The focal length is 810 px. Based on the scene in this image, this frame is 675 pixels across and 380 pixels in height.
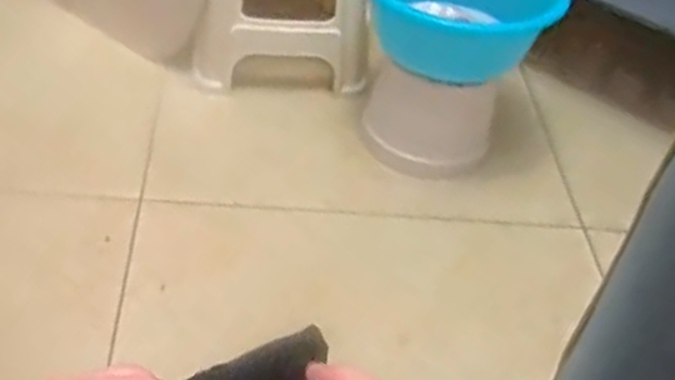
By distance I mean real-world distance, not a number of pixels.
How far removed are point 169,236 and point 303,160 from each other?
14.40 inches

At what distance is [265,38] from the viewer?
1634 millimetres

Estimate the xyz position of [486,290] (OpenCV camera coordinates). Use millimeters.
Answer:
(238, 164, 1322)

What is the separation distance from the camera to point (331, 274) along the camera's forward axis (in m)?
1.320

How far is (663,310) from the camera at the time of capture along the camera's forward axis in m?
0.637

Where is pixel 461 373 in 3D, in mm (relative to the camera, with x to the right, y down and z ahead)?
(177, 266, 1173)

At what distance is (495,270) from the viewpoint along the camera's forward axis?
1.363m

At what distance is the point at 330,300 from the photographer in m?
1.277

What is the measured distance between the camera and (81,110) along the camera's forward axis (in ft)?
4.966

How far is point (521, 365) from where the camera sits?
118.3cm

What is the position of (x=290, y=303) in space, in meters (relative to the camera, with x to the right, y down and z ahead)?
(-0.076, 0.180, 1.269)

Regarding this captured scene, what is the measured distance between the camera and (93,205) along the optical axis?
1.369m

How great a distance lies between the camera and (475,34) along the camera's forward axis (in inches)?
55.06
